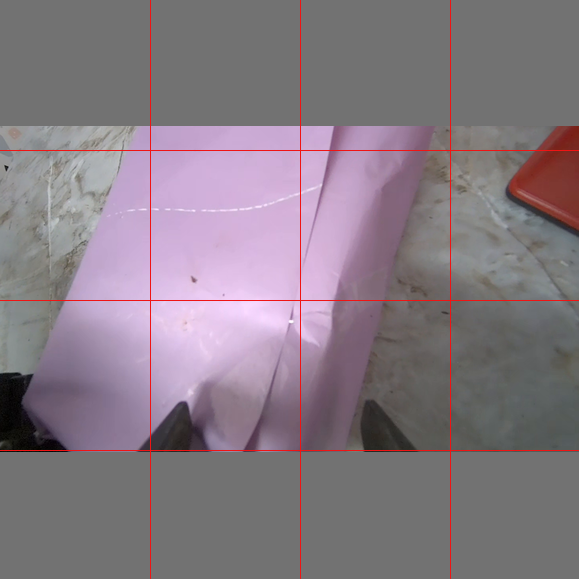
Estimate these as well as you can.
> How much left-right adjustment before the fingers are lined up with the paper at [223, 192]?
Left: 2.0 cm.
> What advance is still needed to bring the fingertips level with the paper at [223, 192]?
4.9 cm.
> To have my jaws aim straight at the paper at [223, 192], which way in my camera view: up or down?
Up.
